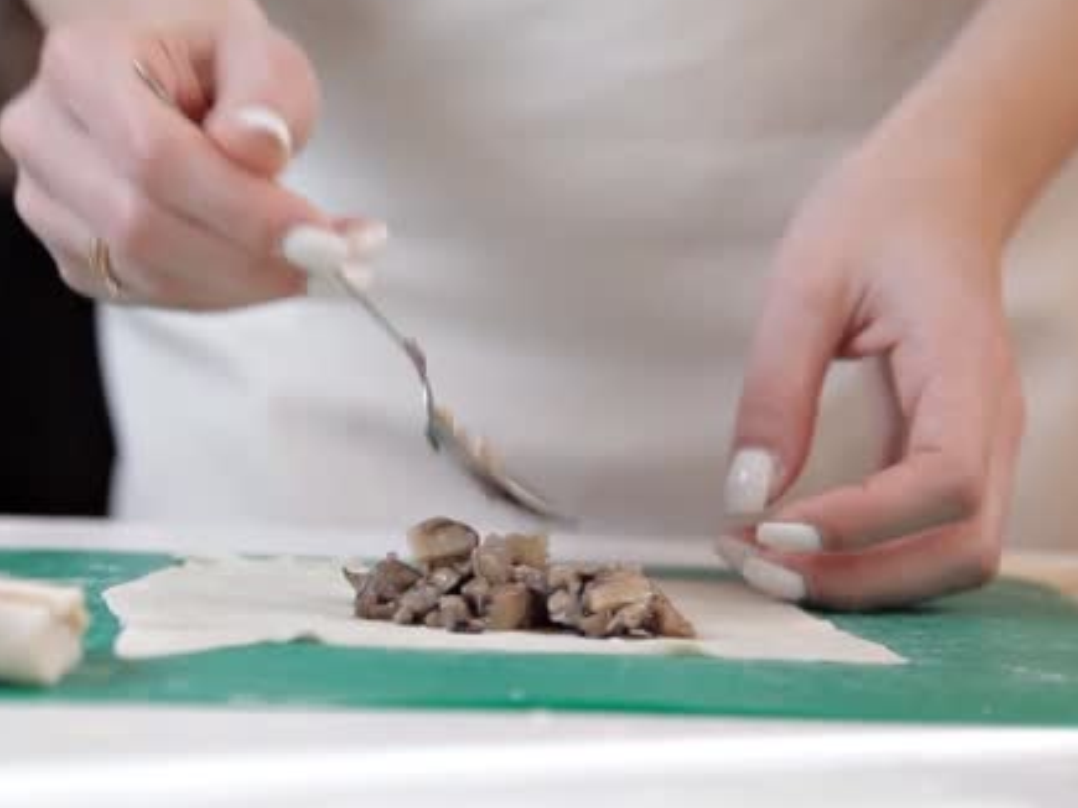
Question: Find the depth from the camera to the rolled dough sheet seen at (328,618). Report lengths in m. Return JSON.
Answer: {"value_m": 0.674}

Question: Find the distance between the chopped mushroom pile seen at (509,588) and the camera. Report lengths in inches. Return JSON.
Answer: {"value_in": 26.5}

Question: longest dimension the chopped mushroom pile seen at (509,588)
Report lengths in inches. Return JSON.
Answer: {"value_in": 3.1}

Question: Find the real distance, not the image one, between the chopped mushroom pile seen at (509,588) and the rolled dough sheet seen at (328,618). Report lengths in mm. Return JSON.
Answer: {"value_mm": 41}

